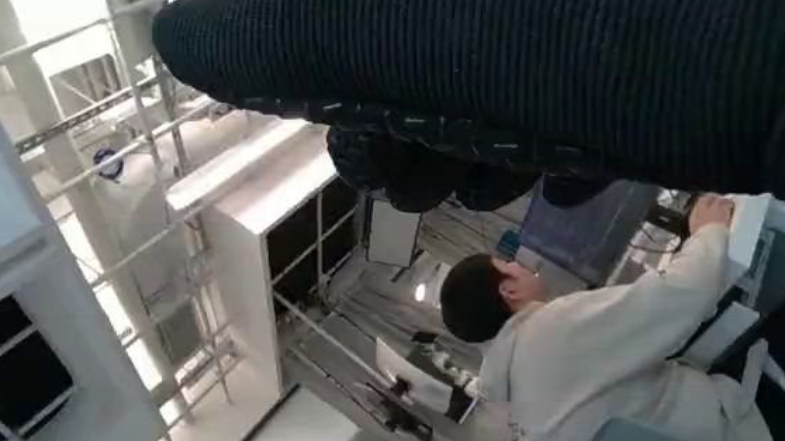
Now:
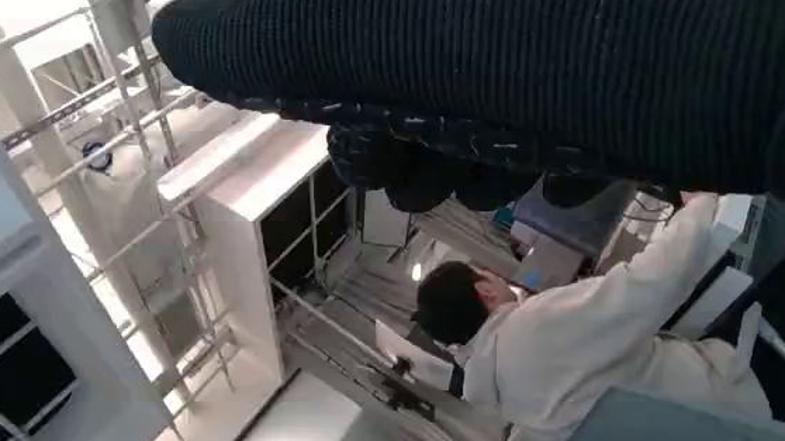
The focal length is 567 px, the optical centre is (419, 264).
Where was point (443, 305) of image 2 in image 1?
moved
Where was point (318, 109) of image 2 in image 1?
on the gripper
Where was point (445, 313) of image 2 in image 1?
moved
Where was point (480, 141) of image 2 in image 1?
on the gripper
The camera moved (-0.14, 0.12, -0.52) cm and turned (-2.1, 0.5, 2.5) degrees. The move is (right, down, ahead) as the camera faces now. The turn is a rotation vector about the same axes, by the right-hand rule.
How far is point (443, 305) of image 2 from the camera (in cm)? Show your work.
Match in image 1: it moved, so can't triangulate
Depth ≈ 123.0 cm
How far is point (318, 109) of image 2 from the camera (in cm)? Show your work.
Match in image 1: it moves with the camera, so can't triangulate
Depth ≈ 8.8 cm
